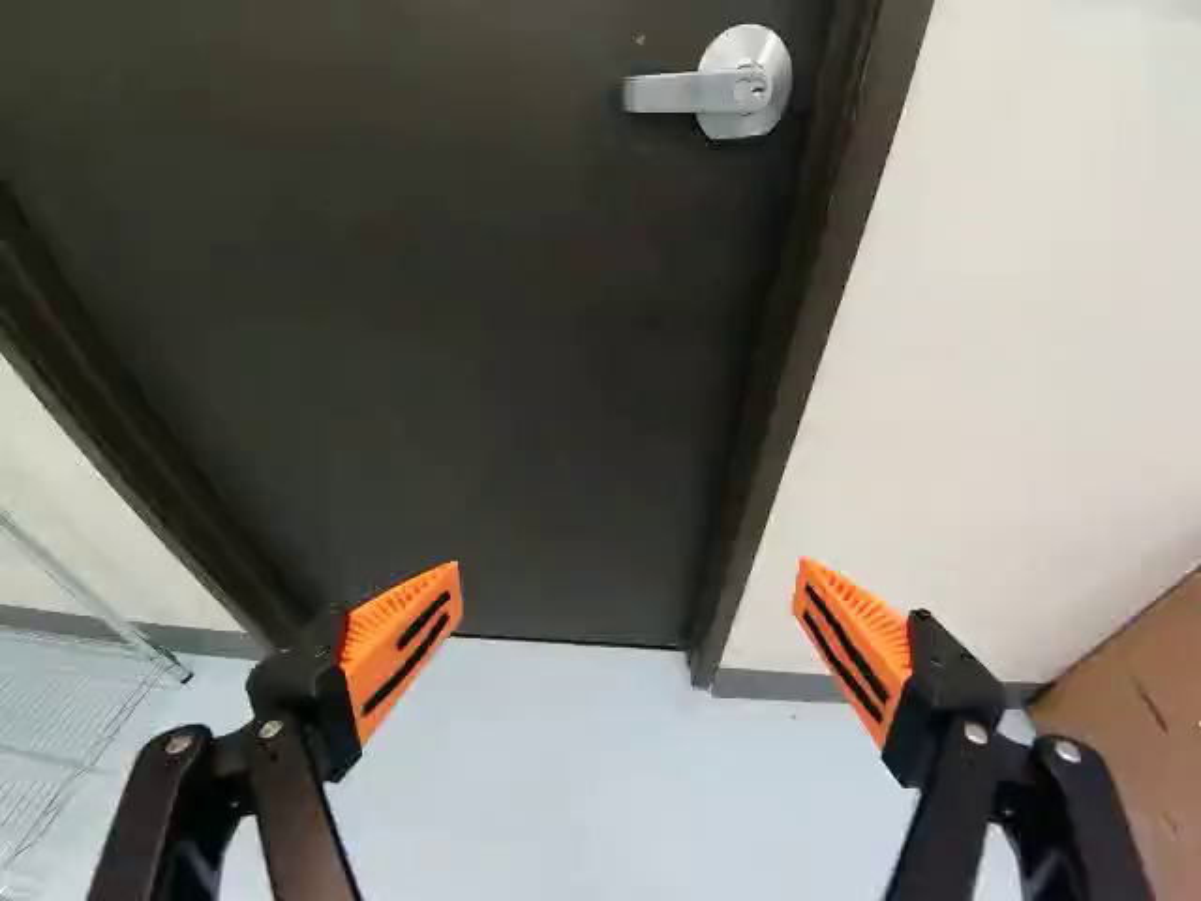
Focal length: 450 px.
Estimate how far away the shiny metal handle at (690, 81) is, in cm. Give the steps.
Physical span ≈ 14.1 cm
Edges: (625, 81), (790, 81)
Span in pixels = 790 − 625 = 165 px
Depth = focal length × physical span ÷ span in pixels = 450 × 14.1 ÷ 165 = 38.5 cm
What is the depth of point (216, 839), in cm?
9.9
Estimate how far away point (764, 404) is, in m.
0.545
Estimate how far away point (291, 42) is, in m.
0.407
